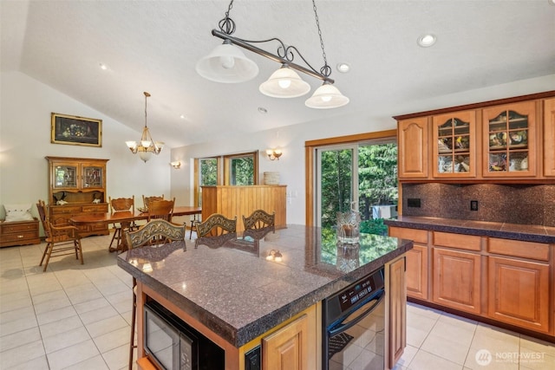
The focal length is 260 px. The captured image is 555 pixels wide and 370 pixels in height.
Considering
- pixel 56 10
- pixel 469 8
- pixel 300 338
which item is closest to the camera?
pixel 300 338

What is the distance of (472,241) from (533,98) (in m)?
1.42

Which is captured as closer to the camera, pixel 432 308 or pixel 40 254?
pixel 432 308

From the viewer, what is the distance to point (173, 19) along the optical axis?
9.77 ft

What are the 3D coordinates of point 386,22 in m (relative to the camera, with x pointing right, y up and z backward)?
(1.00, 1.49, -2.41)

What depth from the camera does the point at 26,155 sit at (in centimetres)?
597

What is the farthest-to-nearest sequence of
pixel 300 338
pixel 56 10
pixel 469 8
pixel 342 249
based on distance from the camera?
pixel 56 10 > pixel 469 8 > pixel 342 249 > pixel 300 338

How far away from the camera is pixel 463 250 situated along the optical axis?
258cm

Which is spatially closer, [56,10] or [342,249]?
[342,249]

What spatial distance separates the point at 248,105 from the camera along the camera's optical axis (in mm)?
4535

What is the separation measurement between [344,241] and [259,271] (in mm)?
749

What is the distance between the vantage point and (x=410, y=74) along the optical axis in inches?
117

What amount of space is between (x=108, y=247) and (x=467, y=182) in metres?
6.37

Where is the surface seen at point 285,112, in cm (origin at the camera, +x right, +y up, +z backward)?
(14, 123, -445)

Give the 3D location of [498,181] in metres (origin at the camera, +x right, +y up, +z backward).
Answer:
(2.23, 0.04, -2.66)

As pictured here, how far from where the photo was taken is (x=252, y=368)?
33.2 inches

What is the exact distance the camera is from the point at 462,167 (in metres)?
2.83

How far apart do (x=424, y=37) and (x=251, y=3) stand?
65.5 inches

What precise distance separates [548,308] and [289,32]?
344cm

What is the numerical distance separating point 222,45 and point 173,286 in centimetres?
122

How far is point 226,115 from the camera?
5086 mm

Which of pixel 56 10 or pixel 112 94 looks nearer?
pixel 56 10

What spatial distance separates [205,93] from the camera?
4438 millimetres
